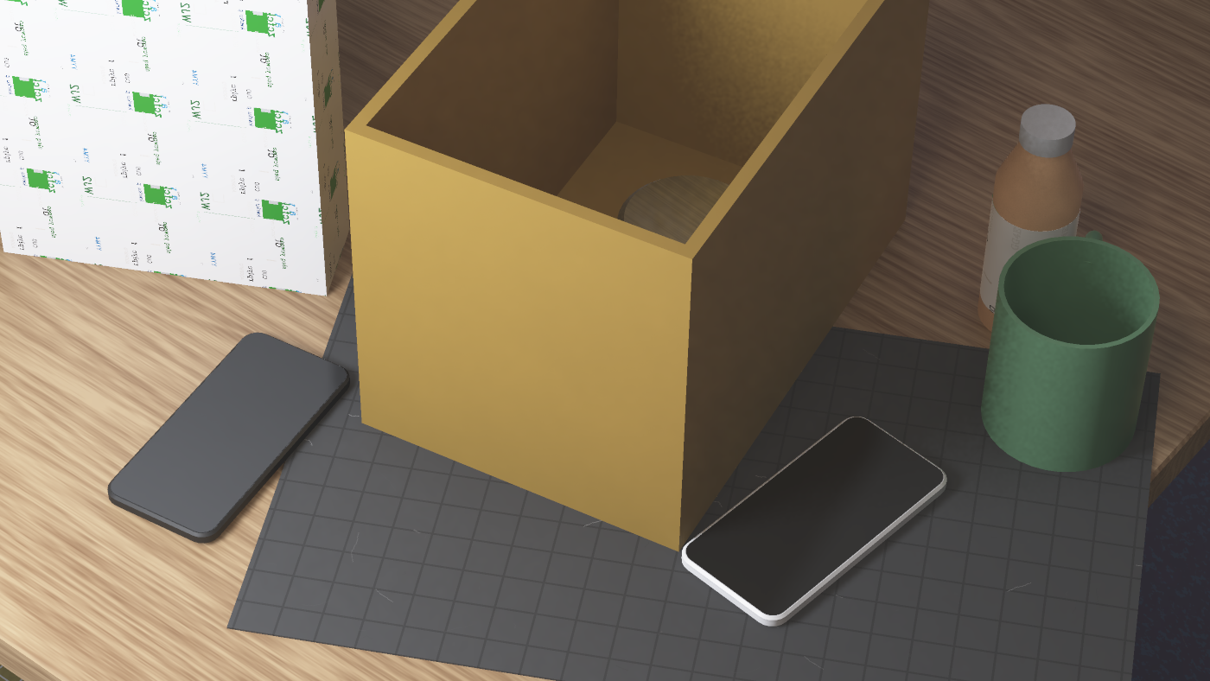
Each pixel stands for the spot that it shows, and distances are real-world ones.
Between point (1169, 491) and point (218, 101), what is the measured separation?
93.9cm

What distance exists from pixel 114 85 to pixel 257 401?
0.193 m

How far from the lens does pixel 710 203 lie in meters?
1.873

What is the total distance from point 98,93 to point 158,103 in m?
0.035

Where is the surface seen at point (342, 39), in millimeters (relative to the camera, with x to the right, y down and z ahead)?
(-167, -192, 2034)

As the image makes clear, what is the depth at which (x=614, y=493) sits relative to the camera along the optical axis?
5.667 feet

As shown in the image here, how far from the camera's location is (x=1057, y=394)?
1.736 metres

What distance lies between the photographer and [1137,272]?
1758 millimetres

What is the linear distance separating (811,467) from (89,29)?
0.464m

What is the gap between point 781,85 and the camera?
6.193 ft

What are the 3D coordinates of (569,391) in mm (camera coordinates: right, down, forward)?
(-19, 27, 1690)

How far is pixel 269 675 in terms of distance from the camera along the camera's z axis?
5.483 feet

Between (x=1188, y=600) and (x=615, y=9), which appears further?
(x=1188, y=600)

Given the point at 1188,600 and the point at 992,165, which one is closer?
the point at 992,165

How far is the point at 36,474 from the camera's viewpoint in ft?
5.800

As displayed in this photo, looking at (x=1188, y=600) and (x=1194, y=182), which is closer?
(x=1194, y=182)

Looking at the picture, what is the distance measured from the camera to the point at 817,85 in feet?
5.479
